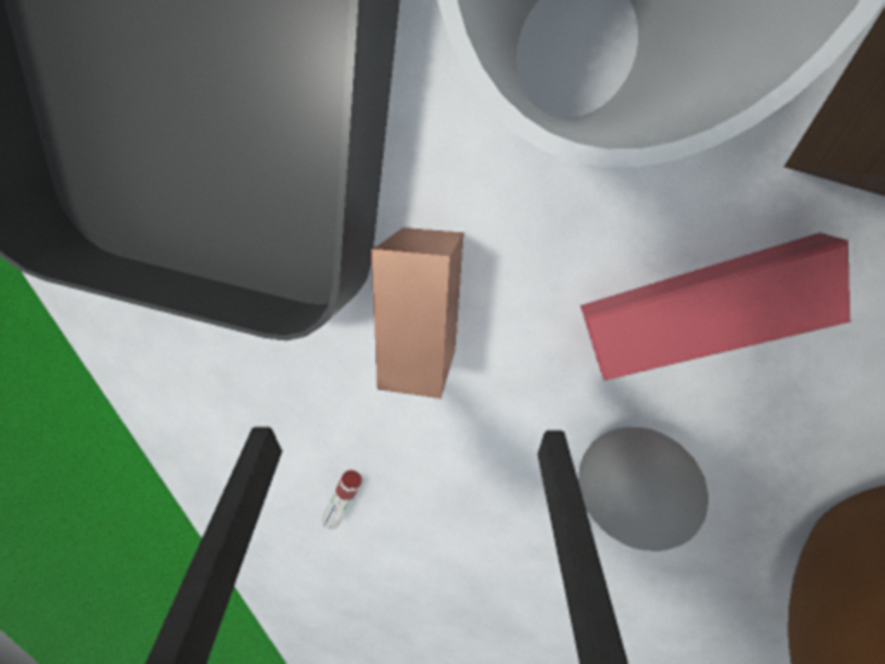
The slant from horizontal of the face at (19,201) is 90°.
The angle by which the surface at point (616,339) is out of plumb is 90°.
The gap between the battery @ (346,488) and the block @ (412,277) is 10.7cm.
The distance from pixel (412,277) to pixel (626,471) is 12.7cm.
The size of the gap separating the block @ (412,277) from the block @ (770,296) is 5.8cm.
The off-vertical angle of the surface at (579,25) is 90°.
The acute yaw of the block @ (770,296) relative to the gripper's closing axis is 24°.
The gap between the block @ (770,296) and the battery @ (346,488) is 16.8cm.
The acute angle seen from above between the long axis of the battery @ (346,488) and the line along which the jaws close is 66°.
